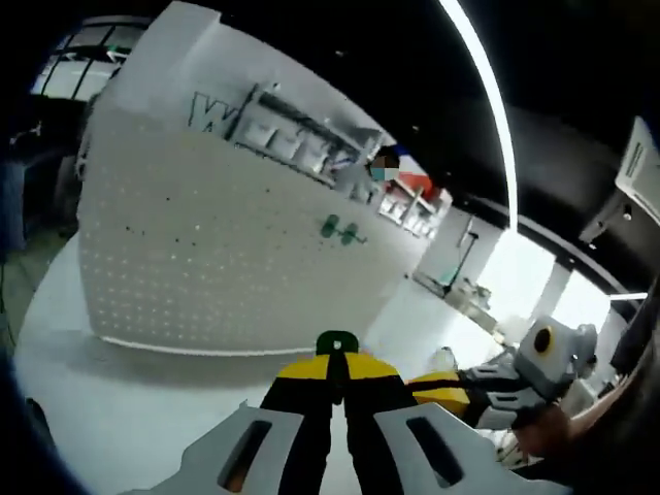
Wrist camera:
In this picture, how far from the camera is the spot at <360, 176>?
The camera is 5 ft from the spot at <360, 176>.

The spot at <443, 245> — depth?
I'd say 16 ft.

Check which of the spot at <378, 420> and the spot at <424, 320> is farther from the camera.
That's the spot at <424, 320>.

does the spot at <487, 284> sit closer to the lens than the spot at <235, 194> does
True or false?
false

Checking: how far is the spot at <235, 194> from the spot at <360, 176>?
5 ft or so.

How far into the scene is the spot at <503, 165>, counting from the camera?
About 8 ft.

